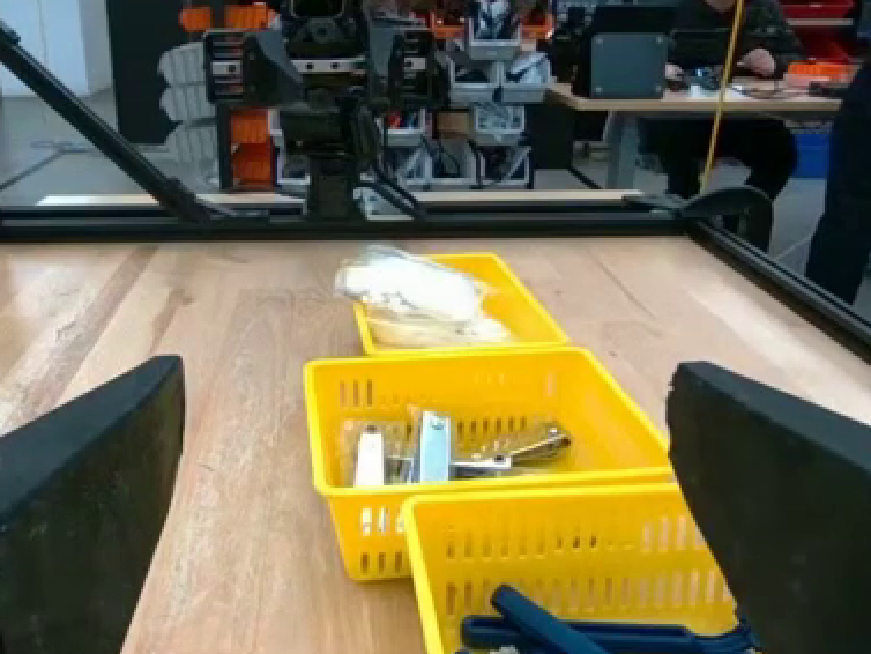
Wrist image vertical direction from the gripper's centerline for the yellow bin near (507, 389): down
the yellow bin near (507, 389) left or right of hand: right
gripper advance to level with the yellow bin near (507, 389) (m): 0.26
